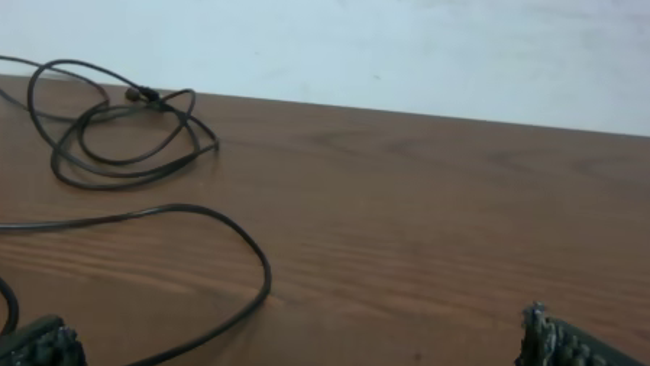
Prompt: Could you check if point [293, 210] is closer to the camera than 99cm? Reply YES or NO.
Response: YES

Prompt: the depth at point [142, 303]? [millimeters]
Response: It's roughly 309mm from the lens.

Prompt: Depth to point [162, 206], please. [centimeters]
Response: 39.7cm, roughly.

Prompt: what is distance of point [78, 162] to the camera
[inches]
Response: About 17.5in.

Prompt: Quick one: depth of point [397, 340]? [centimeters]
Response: Looks like 30.3cm.

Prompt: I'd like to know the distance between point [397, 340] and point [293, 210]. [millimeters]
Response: About 153mm.

